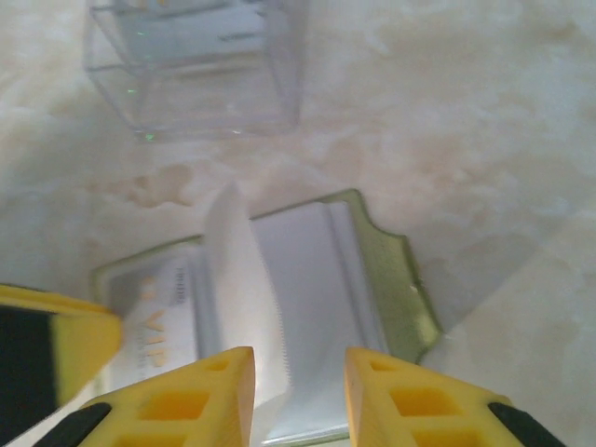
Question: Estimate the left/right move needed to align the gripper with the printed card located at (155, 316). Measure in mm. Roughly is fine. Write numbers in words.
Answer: seventy-three millimetres to the left

